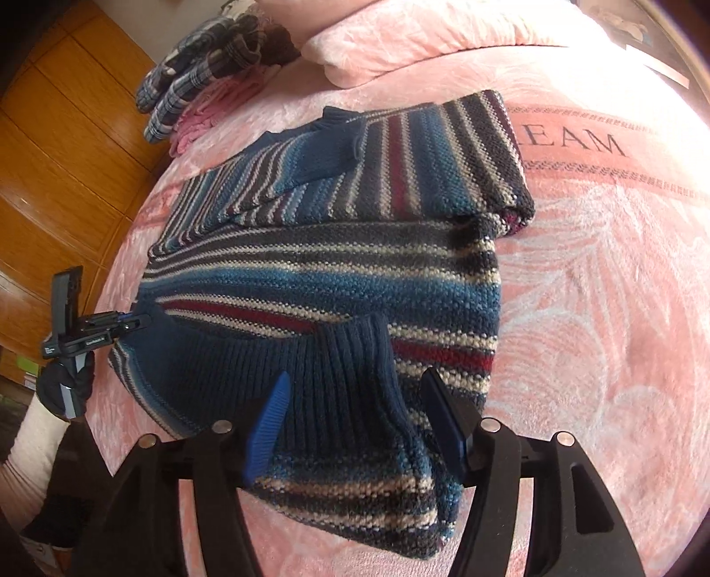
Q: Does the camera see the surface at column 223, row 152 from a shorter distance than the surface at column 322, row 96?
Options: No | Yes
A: No
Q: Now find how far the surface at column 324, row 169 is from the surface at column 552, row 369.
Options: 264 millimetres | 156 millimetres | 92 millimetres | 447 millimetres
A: 264 millimetres
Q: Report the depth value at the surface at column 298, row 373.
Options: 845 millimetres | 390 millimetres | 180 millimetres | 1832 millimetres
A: 180 millimetres
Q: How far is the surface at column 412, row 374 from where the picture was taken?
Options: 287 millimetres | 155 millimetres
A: 155 millimetres
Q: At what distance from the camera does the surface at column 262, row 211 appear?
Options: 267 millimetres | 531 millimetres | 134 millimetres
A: 267 millimetres
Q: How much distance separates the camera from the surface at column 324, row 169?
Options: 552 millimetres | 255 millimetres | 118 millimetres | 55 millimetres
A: 255 millimetres
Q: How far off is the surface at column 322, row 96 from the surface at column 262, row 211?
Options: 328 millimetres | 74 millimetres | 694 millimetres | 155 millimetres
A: 328 millimetres
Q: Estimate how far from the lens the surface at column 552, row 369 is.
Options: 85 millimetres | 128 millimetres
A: 128 millimetres
